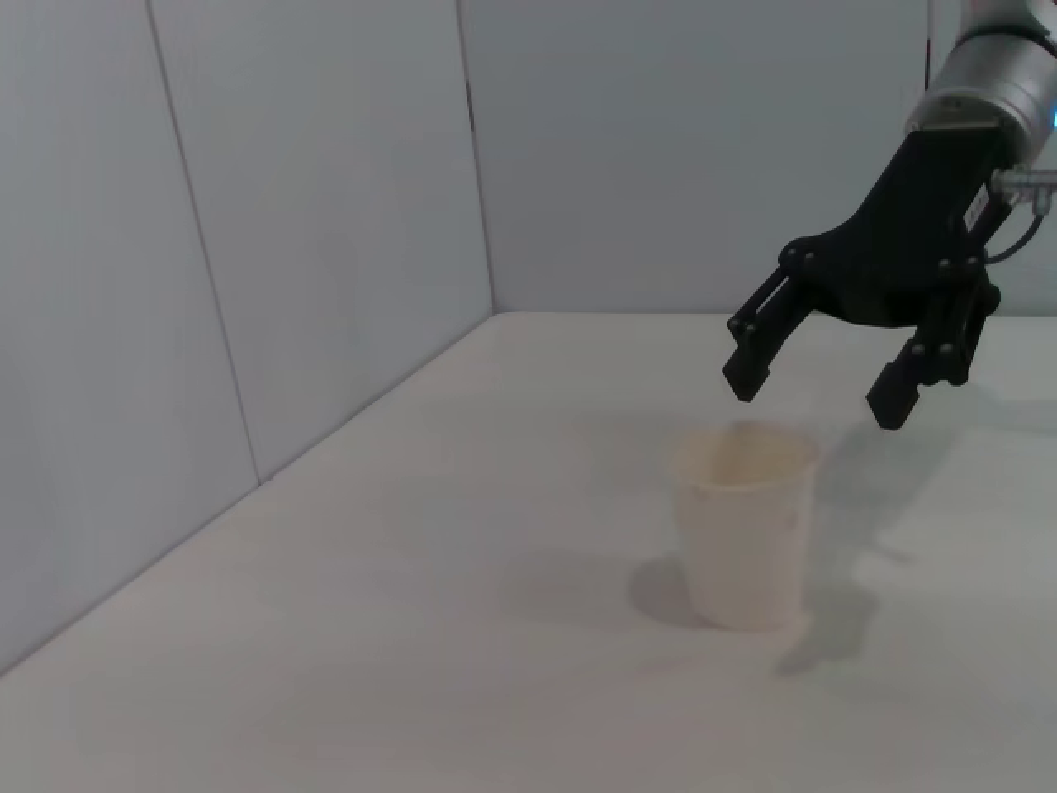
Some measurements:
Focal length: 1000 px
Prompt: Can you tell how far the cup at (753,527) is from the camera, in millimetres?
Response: 440

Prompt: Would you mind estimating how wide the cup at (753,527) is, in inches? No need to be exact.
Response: 2

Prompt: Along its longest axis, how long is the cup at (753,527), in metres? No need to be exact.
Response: 0.10

